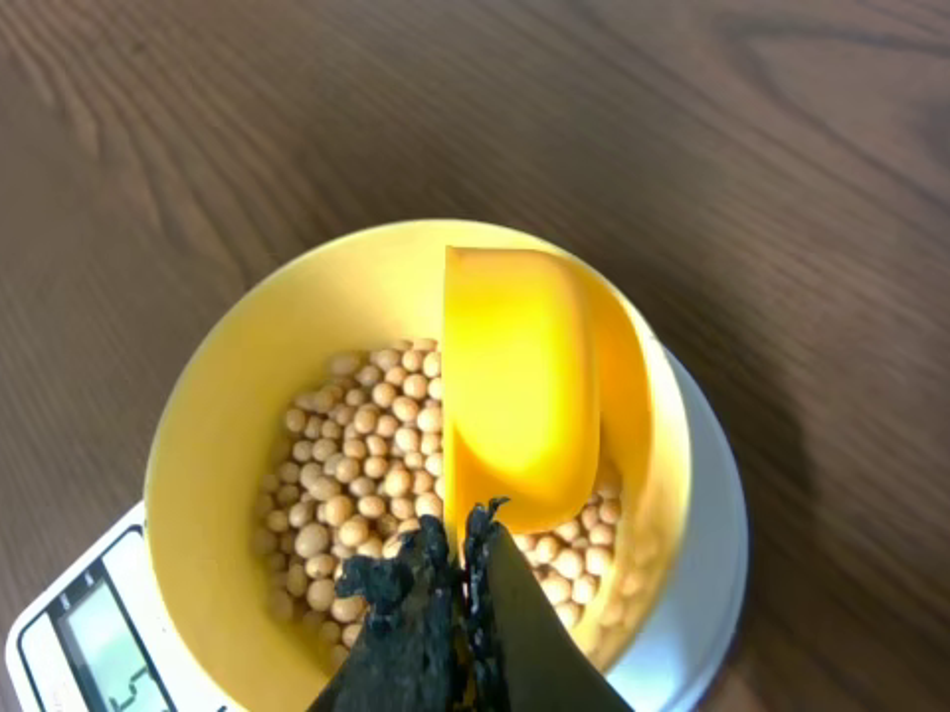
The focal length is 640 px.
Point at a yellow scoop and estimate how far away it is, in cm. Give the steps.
Pixel: (517, 345)
Edge pixels: (520, 250), (520, 531)
Apparent size = 531 − 250 = 281 px
True size ≈ 5.6 cm
Distance from the camera = focal length × true size ÷ apparent size = 640 × 5.6 ÷ 281 = 12.8 cm
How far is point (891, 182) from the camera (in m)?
0.24
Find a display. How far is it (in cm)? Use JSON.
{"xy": [109, 661], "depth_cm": 19.5}
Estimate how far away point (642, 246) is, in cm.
24.7
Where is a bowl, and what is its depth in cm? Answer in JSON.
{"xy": [351, 297], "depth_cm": 17.7}
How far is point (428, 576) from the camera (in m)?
0.08
